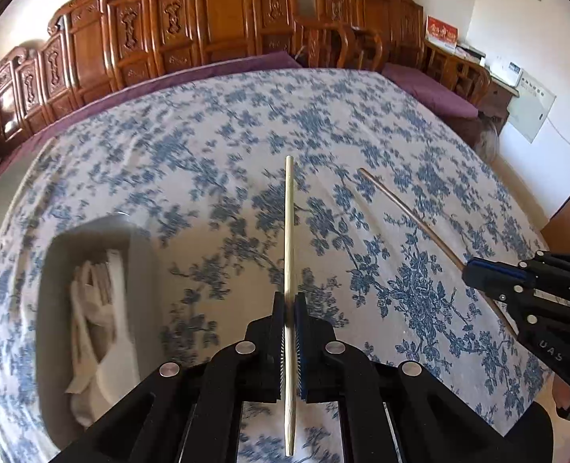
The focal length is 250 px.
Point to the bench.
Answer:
[429,93]

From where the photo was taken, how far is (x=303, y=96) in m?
0.44

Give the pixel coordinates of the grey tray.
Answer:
[51, 287]

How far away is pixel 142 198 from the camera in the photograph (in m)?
0.27

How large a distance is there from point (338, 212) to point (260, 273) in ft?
0.35

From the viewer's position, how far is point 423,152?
34.4 centimetres

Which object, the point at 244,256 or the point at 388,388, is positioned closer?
the point at 388,388

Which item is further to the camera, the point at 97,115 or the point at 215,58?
the point at 215,58

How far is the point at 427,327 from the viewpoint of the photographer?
7.33 inches

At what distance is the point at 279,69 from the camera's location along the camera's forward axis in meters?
0.83

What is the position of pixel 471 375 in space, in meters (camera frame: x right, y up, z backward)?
(0.180, -0.137, -0.153)

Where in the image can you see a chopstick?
(288, 223)

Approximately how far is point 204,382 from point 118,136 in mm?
479

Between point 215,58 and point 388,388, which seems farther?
point 215,58

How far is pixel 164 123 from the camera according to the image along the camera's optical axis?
0.38m

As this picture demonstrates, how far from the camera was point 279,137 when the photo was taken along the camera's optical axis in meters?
0.34

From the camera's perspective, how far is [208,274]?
215 millimetres

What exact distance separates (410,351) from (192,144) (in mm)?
374

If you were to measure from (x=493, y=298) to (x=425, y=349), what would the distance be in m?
0.08

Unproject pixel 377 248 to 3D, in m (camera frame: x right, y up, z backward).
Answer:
(0.093, -0.017, -0.235)
